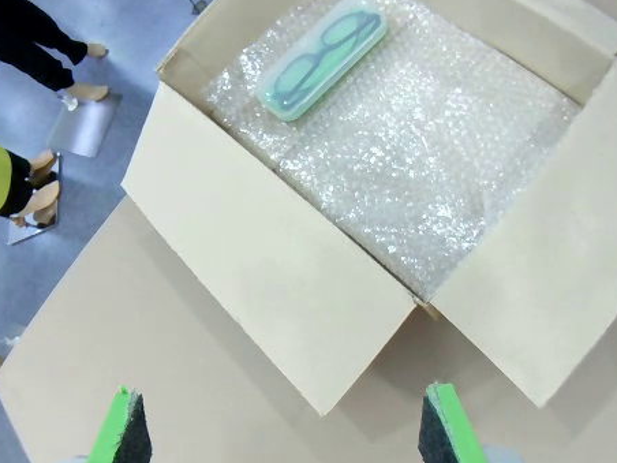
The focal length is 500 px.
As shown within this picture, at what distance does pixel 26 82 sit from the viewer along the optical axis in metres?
2.325

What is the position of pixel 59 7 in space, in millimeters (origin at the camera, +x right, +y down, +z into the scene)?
(-1440, -1363, 2473)

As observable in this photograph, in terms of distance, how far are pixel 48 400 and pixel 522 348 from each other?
1.843 ft

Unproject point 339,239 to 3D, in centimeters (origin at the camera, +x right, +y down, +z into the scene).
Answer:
(2.3, 0.6, 36.9)

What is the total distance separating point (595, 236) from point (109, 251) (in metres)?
0.525

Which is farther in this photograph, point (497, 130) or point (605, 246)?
point (497, 130)

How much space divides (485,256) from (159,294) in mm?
364

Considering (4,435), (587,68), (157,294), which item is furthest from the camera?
(4,435)

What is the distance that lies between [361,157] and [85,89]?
1.893 metres

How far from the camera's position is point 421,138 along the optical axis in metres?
0.462

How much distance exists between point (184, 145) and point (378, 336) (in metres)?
0.263

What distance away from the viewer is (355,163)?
0.478 m

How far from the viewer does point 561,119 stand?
0.419 meters

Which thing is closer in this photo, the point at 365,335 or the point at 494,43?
the point at 365,335

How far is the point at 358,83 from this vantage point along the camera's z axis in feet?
1.646

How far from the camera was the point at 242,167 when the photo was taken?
42.5 centimetres

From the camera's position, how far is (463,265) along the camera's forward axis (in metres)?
0.320

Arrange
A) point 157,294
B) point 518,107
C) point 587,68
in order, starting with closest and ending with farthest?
point 587,68 < point 518,107 < point 157,294

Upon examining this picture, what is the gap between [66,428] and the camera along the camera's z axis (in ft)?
1.756

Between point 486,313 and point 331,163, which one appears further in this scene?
point 331,163

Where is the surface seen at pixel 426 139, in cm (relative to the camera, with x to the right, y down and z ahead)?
(11.3, -8.8, 46.0)

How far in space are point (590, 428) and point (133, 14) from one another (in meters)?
2.419

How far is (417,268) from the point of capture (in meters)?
0.425
